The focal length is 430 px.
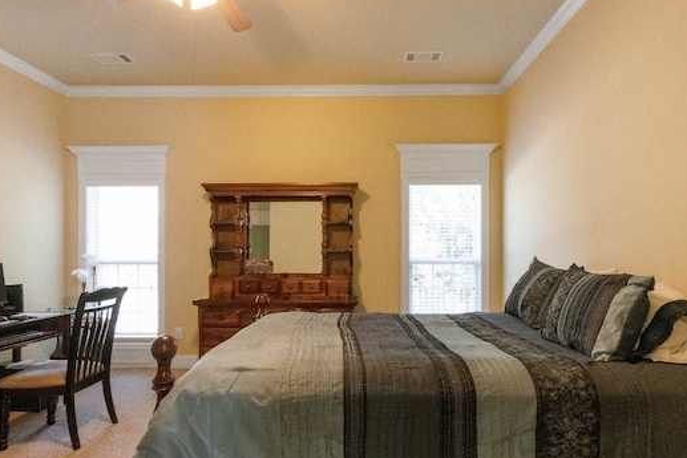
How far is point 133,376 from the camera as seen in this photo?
4.21m

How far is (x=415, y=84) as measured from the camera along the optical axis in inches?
183

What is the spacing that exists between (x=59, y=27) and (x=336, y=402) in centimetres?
370

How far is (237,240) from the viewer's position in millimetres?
4453

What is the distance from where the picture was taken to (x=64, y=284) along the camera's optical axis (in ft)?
14.9

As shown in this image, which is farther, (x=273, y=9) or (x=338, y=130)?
(x=338, y=130)

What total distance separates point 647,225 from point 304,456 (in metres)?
2.14

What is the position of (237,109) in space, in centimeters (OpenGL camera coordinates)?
(-116, 129, -469)

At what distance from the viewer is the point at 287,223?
452 cm

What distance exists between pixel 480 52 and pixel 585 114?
131 centimetres

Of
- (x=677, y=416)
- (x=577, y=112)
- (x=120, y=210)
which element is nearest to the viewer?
(x=677, y=416)

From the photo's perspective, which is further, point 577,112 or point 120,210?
point 120,210

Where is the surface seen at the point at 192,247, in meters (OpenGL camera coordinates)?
(-1.64, -0.20, -4.60)

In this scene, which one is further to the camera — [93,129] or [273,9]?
[93,129]

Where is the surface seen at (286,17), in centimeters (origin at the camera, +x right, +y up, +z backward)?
(-44, 160, -334)

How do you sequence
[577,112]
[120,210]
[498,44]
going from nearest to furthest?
1. [577,112]
2. [498,44]
3. [120,210]

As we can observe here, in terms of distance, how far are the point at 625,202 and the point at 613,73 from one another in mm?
800

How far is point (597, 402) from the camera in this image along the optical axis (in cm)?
154

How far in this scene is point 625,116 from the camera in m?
2.62

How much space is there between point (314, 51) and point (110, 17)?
1.62 metres

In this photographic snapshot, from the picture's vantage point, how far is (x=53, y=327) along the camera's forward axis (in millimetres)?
3324

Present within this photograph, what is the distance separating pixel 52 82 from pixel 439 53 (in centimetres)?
389

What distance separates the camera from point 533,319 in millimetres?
2571
